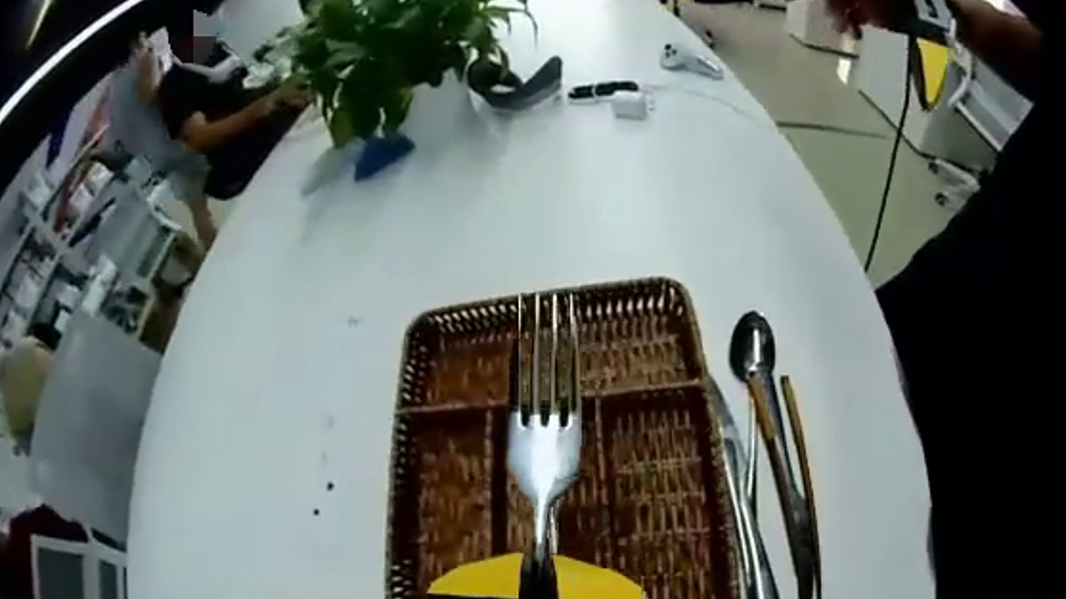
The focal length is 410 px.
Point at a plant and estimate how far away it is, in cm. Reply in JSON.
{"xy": [368, 50], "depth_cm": 38.3}
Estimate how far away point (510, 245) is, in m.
0.452
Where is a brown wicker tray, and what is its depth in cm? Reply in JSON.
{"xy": [644, 513], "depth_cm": 29.1}
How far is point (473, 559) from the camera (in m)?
0.298
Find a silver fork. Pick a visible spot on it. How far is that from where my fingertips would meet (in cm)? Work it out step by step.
Where the fingertips would meet: pixel (532, 514), depth ≈ 12.4 cm
Silver fork: pixel (546, 418), depth ≈ 13.3 cm
Forward = object depth − fingertip depth = 13.3 − 12.4 = 0.9 cm
Right of the fingertips ≈ 0.4 cm
Down from the fingertips ≈ -3.1 cm
Straight-line distance = √(forward² + right² + down²) = √(0.9² + 0.4² + (-3.1)²) = 3.3 cm
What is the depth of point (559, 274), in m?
0.418
